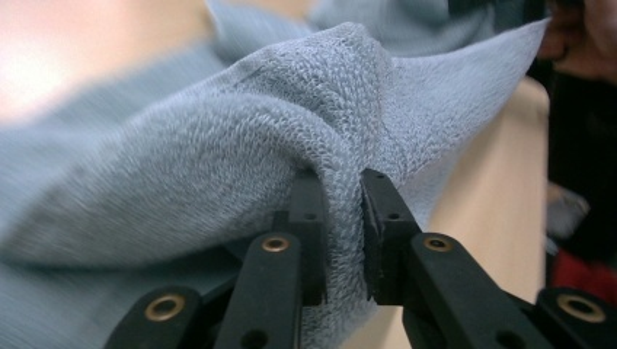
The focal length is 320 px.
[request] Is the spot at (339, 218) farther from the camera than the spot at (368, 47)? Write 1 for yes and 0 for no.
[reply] 0
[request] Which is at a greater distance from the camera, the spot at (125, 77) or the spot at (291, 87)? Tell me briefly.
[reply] The farther one is the spot at (125, 77).
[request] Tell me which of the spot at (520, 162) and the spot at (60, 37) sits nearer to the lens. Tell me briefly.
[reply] Pretty sure it's the spot at (60, 37).
